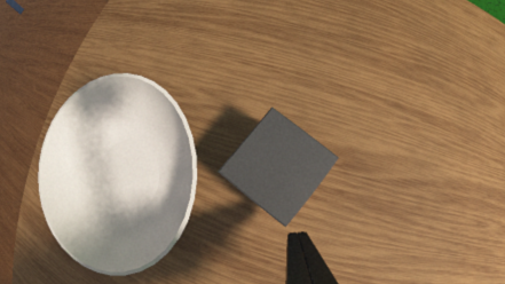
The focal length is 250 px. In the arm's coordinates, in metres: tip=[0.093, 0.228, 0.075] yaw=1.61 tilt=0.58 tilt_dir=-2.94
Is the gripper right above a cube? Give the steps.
Cube: at (278, 166)
Going straight down, the gripper lands at: (290, 226)
Gap right in the picture ~ -0.010 m
Gap up in the picture ~ 0.046 m
Picture right, in the arm's axes = (cos(yaw), sin(yaw)) = (cos(1.61), sin(1.61)) = (-0.039, 0.999)
Picture up, in the arm's axes = (-sin(yaw), cos(yaw)) = (-0.999, -0.039)
Move = gap right * picture right + gap up * picture up = -0.010 * (-0.039, 0.999) + 0.046 * (-0.999, -0.039) = (-0.046, -0.012) m
Goal = tip + move = (0.093, 0.228) + (-0.046, -0.012) = (0.047, 0.216) m
Distance to move = sqrt((-0.046)**2 + (-0.012)**2) = 0.048 m
Lined up (within 0.02 m)? 0.048 >= 0.02, so no
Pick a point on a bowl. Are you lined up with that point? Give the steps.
Bowl: at (118, 174)
Going straight down, the gripper lands at: (290, 226)
Gap right in the picture ~ -0.165 m
Gap up in the picture ~ 0.046 m
Picture right, in the arm's axes = (cos(yaw), sin(yaw)) = (cos(1.61), sin(1.61)) = (-0.039, 0.999)
Picture up, in the arm's axes = (-sin(yaw), cos(yaw)) = (-0.999, -0.039)
Move = gap right * picture right + gap up * picture up = -0.165 * (-0.039, 0.999) + 0.046 * (-0.999, -0.039) = (-0.040, -0.167) m
Goal = tip + move = (0.093, 0.228) + (-0.040, -0.167) = (0.053, 0.061) m
Distance to move = sqrt((-0.040)**2 + (-0.167)**2) = 0.172 m
Lined up (within 0.02 m)? 0.172 >= 0.02, so no
